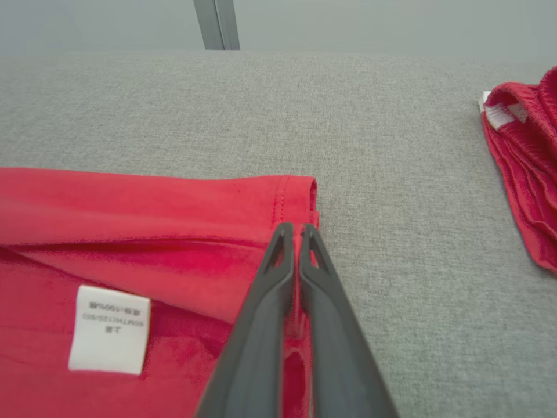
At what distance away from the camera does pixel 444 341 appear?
11.8 cm

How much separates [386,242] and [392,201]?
0.028 m

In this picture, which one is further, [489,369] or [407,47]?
[407,47]

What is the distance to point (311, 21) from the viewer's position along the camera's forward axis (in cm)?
53.7

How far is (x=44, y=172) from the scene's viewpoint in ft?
0.541

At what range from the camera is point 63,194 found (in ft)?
0.504

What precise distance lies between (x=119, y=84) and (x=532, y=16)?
0.673 meters

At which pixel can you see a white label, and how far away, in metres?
(109, 327), 0.106 metres

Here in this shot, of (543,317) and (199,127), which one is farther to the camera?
(199,127)

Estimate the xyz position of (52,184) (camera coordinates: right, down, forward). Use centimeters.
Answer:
(-12.4, -1.3, 15.8)

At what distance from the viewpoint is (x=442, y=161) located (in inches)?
7.08

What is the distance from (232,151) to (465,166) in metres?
0.149

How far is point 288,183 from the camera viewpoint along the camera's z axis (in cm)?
14.4

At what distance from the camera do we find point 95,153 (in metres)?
0.194

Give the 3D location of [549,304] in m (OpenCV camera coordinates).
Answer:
(0.124, 0.044, 0.124)

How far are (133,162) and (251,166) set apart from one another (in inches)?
3.02

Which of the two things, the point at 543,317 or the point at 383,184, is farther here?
the point at 383,184

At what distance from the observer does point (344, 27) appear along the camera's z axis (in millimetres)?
537
